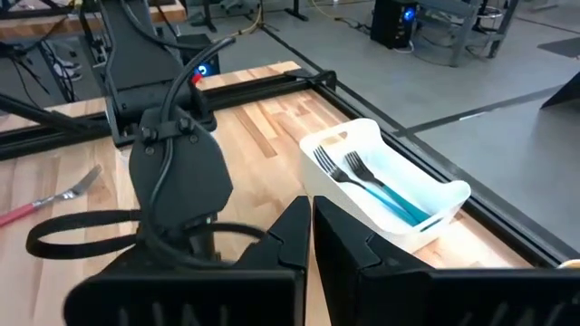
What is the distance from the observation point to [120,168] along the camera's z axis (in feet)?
1.643

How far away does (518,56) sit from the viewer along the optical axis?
10.182ft

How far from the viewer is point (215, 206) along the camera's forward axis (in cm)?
19.3

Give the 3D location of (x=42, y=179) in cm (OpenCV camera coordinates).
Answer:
(-40.5, 3.2, 48.0)

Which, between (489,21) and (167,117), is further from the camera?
(489,21)

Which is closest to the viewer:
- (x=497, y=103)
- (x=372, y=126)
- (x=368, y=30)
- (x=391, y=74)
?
(x=372, y=126)

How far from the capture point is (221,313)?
36 millimetres

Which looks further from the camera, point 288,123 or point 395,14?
point 395,14

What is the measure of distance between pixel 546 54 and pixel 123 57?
13.765 feet

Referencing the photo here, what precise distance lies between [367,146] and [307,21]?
4314 millimetres

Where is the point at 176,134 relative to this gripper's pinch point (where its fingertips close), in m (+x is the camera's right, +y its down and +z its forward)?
(-0.082, -0.035, 0.080)

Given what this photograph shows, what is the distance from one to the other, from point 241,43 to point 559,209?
3.250 meters

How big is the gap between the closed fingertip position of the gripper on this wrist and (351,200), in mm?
236

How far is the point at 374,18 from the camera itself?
3.449 meters

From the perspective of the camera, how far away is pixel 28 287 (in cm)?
33.7

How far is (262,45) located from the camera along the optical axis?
341.5cm

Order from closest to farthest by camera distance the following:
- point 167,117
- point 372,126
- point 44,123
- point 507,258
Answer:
1. point 167,117
2. point 507,258
3. point 372,126
4. point 44,123

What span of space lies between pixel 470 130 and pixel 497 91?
0.804 meters

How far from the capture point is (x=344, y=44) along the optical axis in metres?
3.469

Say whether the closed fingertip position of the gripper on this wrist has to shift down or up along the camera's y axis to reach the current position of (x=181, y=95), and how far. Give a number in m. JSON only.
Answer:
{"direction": "up", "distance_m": 0.075}

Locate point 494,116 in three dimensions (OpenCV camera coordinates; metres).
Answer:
(1.566, -0.335, 2.213)

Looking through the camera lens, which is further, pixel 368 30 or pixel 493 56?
pixel 368 30

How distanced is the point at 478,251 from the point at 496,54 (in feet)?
11.980

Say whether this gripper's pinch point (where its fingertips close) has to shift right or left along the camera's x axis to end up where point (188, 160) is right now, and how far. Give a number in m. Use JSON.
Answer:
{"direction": "left", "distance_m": 0.075}

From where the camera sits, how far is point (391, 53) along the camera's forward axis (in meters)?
3.243

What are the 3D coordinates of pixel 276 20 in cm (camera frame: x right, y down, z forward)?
(-16.2, -207.5, 434.6)

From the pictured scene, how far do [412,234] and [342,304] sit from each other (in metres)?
0.267
